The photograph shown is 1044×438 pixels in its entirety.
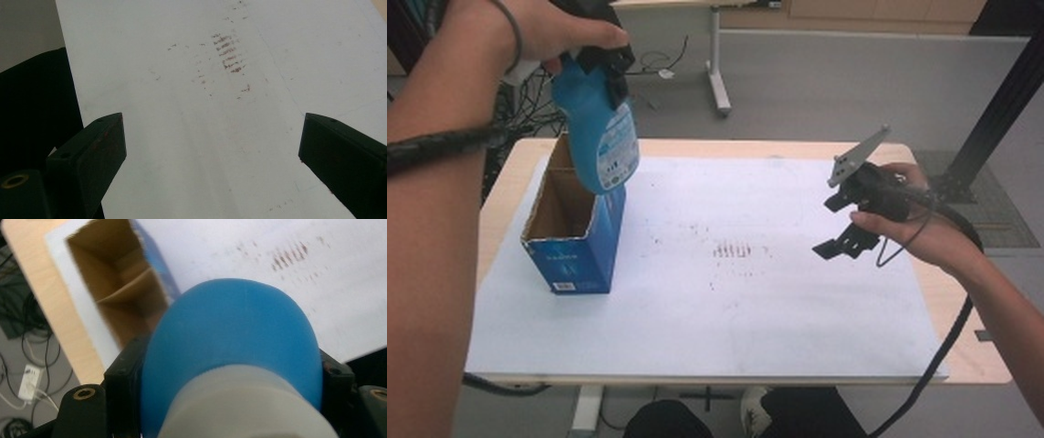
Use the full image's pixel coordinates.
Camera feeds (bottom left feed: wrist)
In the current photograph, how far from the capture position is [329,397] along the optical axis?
3.11 inches

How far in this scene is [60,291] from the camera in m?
0.523

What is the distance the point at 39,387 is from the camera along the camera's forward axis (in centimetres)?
128.2

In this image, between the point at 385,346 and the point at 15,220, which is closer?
the point at 385,346

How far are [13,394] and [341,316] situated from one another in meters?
1.638

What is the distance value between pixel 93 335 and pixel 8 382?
1.194 metres

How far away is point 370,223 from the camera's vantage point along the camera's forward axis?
42.8 cm

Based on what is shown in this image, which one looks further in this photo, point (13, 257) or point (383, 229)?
point (13, 257)

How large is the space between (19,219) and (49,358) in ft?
3.093

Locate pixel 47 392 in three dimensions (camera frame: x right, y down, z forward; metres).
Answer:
(-0.824, 0.362, 1.281)

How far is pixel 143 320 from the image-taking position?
47.2cm

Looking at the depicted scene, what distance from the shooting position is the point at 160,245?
47.4 cm

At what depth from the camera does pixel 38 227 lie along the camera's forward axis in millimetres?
509

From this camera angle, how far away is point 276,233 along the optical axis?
0.447m

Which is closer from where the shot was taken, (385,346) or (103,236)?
(103,236)

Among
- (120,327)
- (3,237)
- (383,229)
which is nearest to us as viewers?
(120,327)

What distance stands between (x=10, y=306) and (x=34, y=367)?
350 millimetres

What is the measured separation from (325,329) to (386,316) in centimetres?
11.5

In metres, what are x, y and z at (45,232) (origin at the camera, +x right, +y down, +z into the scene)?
(-0.329, -0.213, 0.508)

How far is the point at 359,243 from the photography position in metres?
0.433

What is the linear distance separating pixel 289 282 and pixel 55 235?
50.5cm

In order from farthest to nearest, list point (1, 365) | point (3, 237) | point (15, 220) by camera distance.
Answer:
point (1, 365) > point (3, 237) > point (15, 220)

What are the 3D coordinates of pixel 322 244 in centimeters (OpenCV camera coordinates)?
(24.7, -16.1, 44.0)
